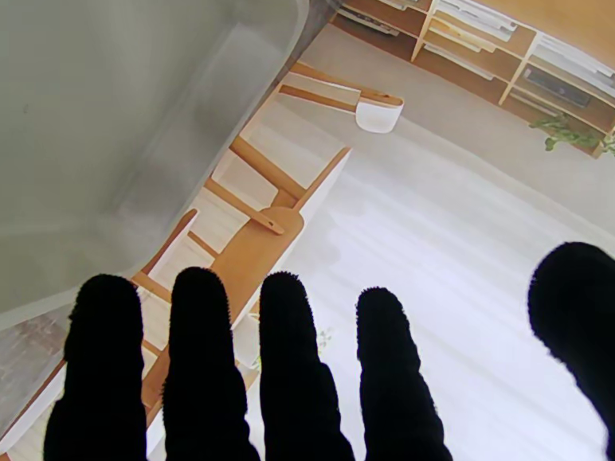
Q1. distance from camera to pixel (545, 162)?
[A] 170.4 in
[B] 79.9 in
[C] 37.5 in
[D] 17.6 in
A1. [D]

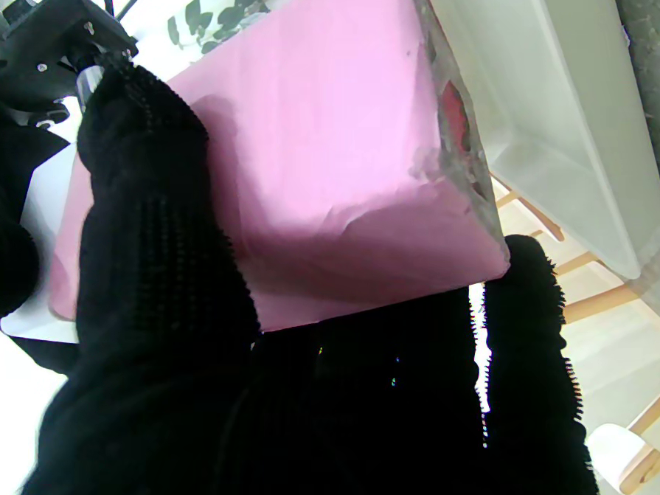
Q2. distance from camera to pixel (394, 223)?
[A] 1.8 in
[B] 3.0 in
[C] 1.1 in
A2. [B]

